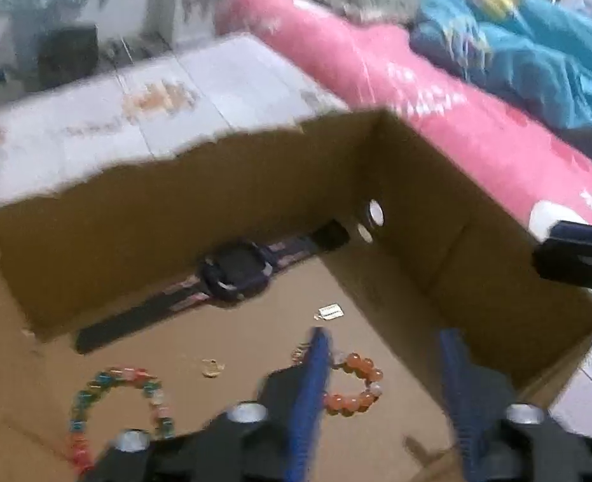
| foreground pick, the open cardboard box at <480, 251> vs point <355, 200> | open cardboard box at <480, 251> |
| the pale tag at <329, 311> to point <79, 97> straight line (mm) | 450 |
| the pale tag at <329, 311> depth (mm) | 281 |
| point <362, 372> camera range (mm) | 249 |
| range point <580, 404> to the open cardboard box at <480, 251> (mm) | 161 |
